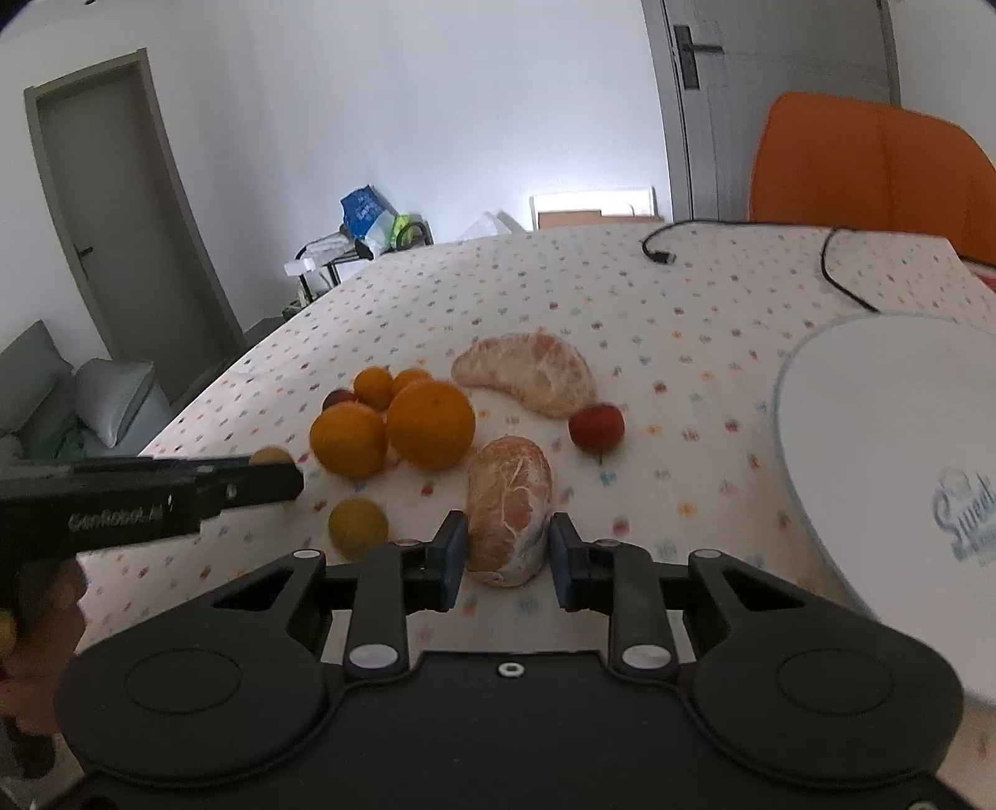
In the real world, how wide is the small red fruit at x=596, y=428? Roughly is fine. Use a full sentence.
The breadth of the small red fruit at x=596, y=428 is about 1 in.

Please report the distance between the lens and the white plate. Roughly is fine. Use a full sentence.
The depth at the white plate is 6 in.

